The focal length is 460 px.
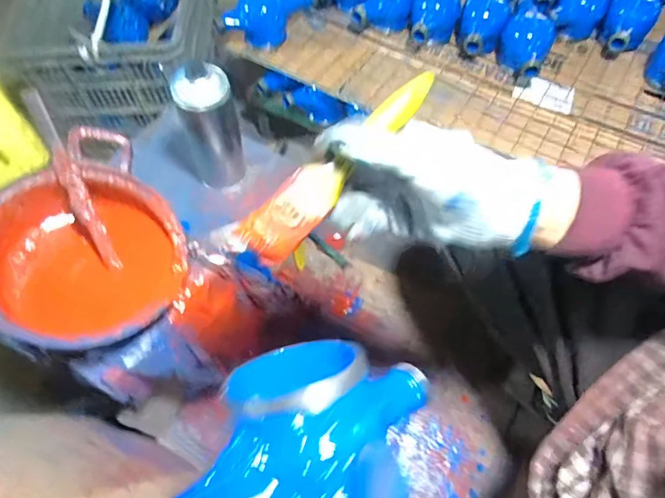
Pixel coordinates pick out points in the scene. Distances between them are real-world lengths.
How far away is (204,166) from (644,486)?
0.584m

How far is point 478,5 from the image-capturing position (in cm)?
84.0

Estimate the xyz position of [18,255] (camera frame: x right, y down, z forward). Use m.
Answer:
(-0.357, 0.007, 0.529)

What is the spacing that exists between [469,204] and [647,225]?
4.67 inches

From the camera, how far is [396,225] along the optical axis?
1.180ft

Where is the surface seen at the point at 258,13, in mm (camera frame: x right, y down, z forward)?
(-129, -409, 816)

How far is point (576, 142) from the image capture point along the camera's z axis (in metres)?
0.764

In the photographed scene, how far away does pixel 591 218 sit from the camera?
1.055ft

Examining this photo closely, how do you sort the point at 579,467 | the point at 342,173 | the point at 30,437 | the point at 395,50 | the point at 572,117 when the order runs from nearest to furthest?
the point at 342,173
the point at 579,467
the point at 30,437
the point at 572,117
the point at 395,50

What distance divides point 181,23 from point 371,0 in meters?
0.344

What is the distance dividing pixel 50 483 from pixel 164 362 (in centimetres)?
15.6

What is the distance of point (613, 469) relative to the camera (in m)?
0.358

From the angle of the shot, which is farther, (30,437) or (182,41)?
(182,41)

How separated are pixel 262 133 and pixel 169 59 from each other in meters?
0.274

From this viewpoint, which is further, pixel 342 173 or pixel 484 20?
pixel 484 20

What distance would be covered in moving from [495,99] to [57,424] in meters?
0.828

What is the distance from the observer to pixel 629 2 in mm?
856

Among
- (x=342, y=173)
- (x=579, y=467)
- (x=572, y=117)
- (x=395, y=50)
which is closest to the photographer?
(x=342, y=173)

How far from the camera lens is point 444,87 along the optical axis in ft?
2.721

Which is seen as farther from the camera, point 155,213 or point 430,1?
point 430,1

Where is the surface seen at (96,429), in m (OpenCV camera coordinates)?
(-0.306, 0.236, 0.599)

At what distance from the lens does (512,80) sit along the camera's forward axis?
852 millimetres

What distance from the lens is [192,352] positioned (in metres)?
0.572
